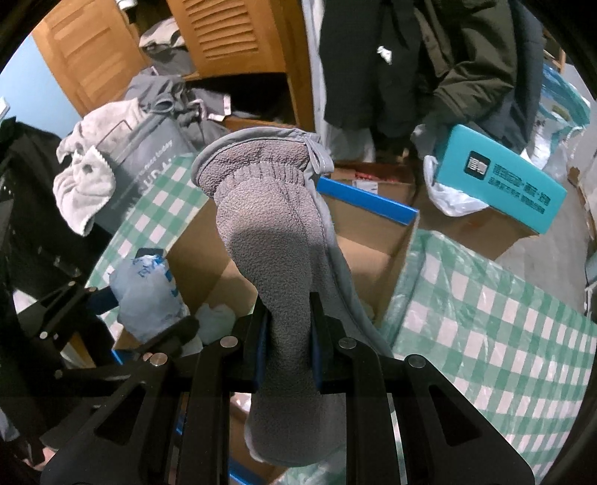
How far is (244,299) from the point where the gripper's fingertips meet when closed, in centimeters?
19.7

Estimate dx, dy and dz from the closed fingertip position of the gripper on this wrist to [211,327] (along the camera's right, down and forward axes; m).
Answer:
(-0.095, 0.068, 0.125)

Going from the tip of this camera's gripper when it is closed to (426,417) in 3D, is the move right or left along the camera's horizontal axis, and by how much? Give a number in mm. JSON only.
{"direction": "right", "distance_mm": 35}

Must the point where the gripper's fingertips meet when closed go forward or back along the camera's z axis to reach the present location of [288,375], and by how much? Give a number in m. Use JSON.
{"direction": "back", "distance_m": 0.041}

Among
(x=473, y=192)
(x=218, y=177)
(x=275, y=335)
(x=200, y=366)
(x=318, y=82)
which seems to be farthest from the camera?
(x=318, y=82)

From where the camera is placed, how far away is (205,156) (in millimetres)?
111

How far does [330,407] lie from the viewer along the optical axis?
0.098 meters

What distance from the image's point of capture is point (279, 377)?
0.088 m

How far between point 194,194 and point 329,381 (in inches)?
17.55

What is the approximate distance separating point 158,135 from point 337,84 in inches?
17.33

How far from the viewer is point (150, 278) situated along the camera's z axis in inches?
5.21

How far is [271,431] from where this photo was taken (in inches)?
3.33

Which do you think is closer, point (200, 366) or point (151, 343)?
point (200, 366)

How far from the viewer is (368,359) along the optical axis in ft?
0.209

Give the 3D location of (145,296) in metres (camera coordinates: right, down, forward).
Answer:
(-0.093, 0.036, 0.125)

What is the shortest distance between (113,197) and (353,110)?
0.585 m

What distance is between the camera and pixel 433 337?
23.1cm

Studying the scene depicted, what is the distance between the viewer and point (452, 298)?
0.247 m

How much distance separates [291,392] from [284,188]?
9.9 centimetres

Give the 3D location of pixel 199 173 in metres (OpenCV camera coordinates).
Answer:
(-0.048, -0.036, 0.113)

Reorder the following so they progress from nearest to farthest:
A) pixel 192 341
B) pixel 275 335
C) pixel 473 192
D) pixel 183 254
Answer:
1. pixel 275 335
2. pixel 192 341
3. pixel 183 254
4. pixel 473 192

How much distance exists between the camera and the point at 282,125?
71.8cm

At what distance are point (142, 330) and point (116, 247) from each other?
0.403 metres

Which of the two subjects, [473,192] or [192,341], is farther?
[473,192]

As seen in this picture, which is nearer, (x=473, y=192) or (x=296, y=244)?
(x=296, y=244)

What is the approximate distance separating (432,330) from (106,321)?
0.539 metres

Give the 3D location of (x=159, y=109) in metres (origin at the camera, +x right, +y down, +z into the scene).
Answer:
(-0.317, -0.323, 0.429)
